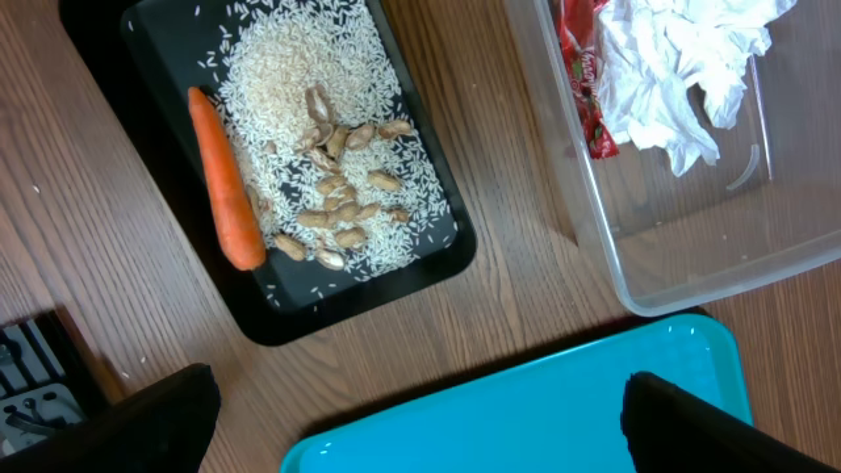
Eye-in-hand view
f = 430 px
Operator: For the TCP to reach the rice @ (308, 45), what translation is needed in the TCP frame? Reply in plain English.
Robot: The rice @ (308, 45) is 0.080 metres left, 0.063 metres up and 0.254 metres forward.
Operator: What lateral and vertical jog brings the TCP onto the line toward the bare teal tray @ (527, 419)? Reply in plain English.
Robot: Translate 0.095 metres right and 0.245 metres down.
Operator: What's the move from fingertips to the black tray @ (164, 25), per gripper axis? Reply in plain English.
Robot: To get to the black tray @ (164, 25): 0.178 metres left, 0.076 metres up and 0.255 metres forward.
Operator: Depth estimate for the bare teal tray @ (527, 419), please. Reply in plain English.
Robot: About 0.384 metres from the camera.
